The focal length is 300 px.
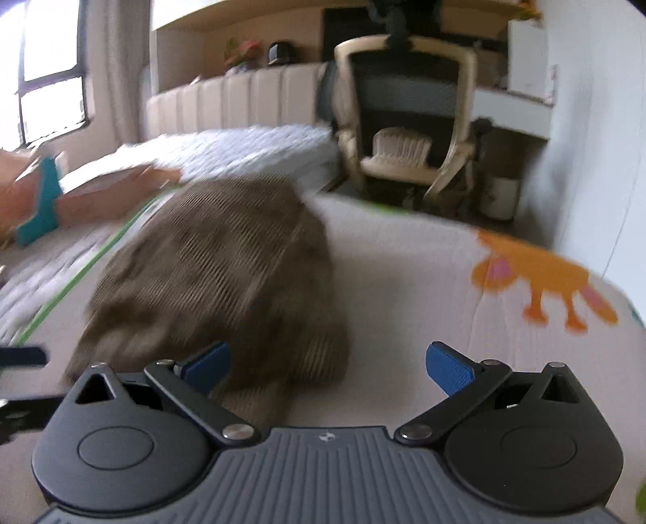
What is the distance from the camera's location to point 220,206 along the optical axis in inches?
8.93

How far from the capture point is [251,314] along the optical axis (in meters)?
0.17

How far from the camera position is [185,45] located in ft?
4.95

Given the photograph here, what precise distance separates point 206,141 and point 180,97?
74.2cm

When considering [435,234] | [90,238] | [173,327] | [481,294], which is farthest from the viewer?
[90,238]

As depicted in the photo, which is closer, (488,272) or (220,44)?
(488,272)

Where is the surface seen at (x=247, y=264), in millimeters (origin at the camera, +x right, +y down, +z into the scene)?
(-58, -11, 197)

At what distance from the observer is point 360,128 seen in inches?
37.76

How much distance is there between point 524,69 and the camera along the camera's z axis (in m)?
0.94

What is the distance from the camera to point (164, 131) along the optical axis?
154.7 cm

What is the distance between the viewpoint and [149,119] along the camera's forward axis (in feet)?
5.05

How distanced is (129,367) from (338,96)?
1042 millimetres

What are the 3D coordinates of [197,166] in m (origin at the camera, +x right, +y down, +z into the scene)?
(-0.365, -0.305, 0.699)

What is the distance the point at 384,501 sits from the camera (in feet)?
0.13

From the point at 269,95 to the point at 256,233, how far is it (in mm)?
1373

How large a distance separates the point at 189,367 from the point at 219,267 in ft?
0.37

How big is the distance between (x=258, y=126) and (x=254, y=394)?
56.93 inches

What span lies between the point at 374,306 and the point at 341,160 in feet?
3.00

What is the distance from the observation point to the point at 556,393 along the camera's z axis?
71 mm

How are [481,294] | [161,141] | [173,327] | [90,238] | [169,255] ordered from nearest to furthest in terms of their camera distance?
[173,327] < [169,255] < [481,294] < [90,238] < [161,141]

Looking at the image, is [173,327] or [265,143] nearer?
[173,327]

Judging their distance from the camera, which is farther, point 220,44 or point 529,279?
point 220,44

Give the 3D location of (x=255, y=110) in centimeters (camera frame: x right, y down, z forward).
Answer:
(-39.7, -86.4, 130.6)
